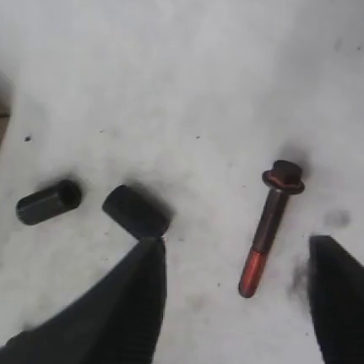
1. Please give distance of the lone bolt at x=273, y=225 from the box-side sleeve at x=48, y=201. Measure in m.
0.123 meters
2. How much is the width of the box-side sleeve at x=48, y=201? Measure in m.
0.017 meters
